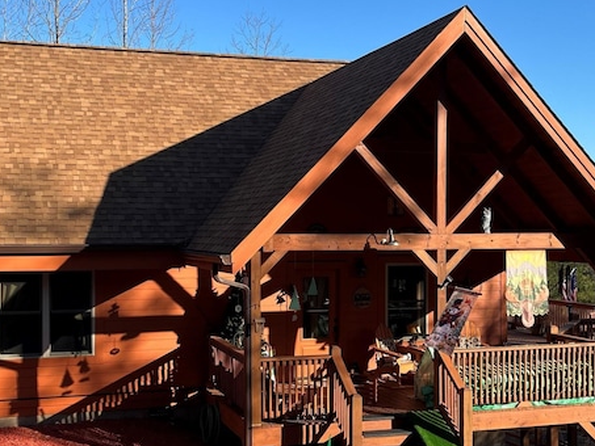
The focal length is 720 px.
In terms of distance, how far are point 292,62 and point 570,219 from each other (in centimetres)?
853

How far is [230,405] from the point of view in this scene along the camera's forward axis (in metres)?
11.2

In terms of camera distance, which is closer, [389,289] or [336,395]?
[336,395]

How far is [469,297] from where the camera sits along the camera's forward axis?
417 inches

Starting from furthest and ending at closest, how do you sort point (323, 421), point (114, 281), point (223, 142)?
point (223, 142) → point (114, 281) → point (323, 421)

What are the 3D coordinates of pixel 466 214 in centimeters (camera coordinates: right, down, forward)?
(267, -13, 1148)

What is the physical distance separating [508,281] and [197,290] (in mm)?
5603

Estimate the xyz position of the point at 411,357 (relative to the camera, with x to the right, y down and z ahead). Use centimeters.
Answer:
(209, 247, 1321)

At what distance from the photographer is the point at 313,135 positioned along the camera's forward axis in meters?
11.9

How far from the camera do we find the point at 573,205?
483 inches

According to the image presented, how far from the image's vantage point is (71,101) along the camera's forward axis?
1523 centimetres

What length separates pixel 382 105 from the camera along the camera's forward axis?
1043cm

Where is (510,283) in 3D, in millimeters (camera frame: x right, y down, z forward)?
(3518, 1015, 12055)

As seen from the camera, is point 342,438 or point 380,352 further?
point 380,352

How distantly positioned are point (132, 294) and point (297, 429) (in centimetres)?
446

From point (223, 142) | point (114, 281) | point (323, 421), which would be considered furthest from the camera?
point (223, 142)

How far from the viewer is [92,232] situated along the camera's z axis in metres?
12.5

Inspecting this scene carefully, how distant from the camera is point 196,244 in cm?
1205

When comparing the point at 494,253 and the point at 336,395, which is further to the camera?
the point at 494,253

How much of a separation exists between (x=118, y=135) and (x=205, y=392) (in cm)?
564

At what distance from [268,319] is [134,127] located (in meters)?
4.97

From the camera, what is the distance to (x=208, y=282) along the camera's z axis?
13580mm

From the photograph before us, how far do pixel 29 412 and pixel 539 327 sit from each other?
39.0ft
